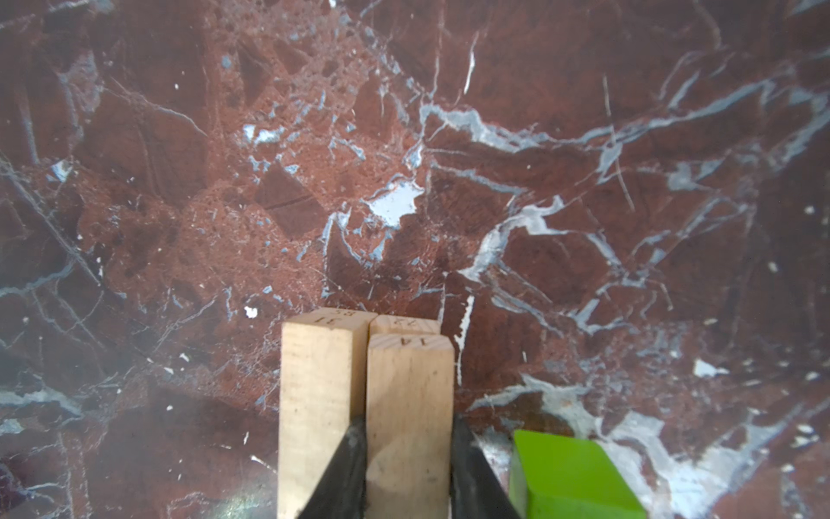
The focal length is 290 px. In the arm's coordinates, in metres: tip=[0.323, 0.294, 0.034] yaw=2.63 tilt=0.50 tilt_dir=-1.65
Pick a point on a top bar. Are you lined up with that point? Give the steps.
Top bar: pixel (409, 386)
Where the gripper would land: (400, 428)
Gap right in the image ≈ 0.005 m
Gap up in the image ≈ 0.018 m
Image right, in the arm's axes = (cos(yaw), sin(yaw)) = (cos(2.63), sin(2.63)) = (-0.872, 0.490)
Image up, in the arm's axes = (-sin(yaw), cos(yaw)) = (-0.490, -0.872)
Move = gap right · image right + gap up · image up = 0.005 · (-0.872, 0.490) + 0.018 · (-0.490, -0.872) = (-0.013, -0.013) m
New position = tip + move = (0.323, 0.294) + (-0.013, -0.013) = (0.310, 0.281) m
Length of the move = √((-0.013)² + (-0.013)²) = 0.018 m
Lined up (within 0.02 m)? 0.018 < 0.02, so yes
